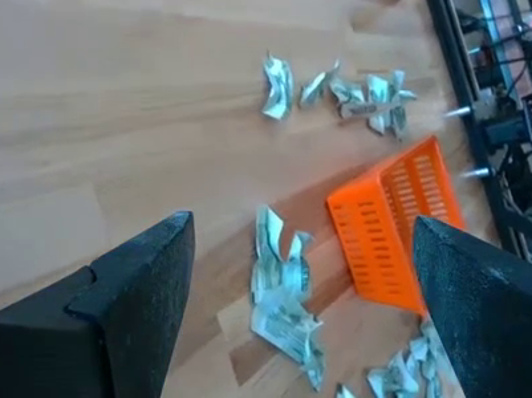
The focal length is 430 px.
Which side would I find the orange tray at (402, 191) on relative to my fingers, left or right?
Answer: right
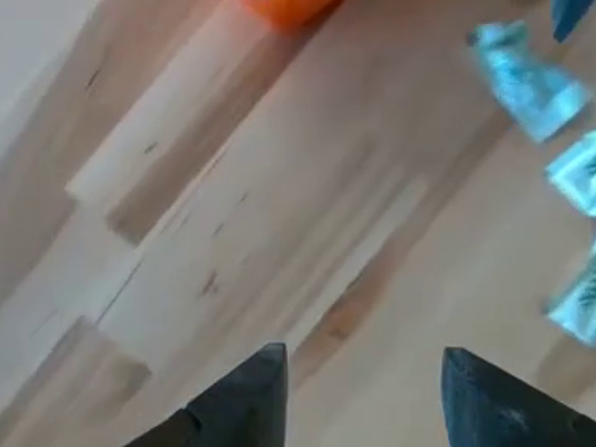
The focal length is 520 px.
Which side would I find the orange-yellow cup on relative to my fingers, left or right?
Answer: left
